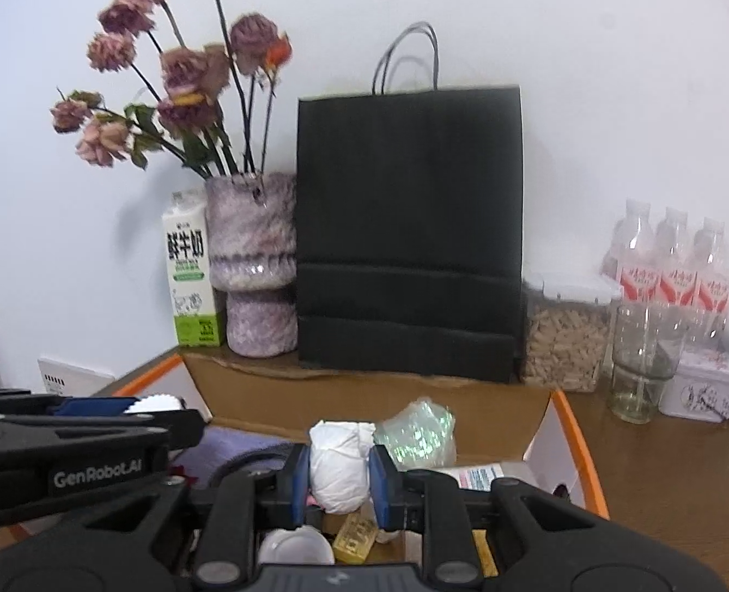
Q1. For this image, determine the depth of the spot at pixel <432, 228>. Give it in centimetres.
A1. Approximately 42.3 cm

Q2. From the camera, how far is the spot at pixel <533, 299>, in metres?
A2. Approximately 0.407 m

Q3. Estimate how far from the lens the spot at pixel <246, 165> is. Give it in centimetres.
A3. Approximately 46.5 cm

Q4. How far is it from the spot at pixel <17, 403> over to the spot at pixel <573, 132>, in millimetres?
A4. Approximately 597 mm

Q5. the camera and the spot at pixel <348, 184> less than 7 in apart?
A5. No

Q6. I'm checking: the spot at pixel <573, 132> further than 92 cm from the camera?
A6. No

